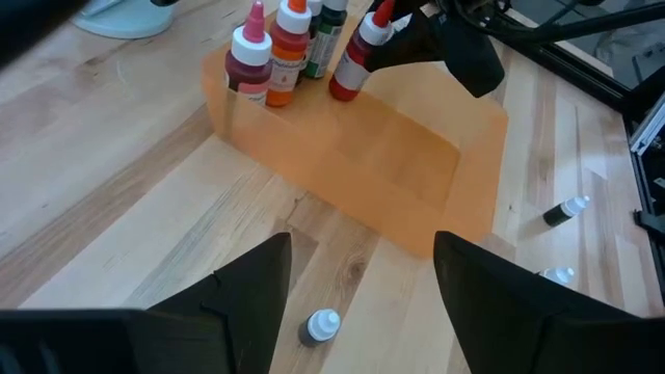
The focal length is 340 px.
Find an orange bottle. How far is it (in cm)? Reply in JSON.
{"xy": [289, 27], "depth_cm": 26.9}
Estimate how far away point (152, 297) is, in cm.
21.3
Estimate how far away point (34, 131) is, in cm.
24.7
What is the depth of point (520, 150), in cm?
44.6
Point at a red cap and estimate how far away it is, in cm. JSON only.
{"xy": [381, 24], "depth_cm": 30.3}
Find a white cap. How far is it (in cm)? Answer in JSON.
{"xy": [324, 322], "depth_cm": 20.2}
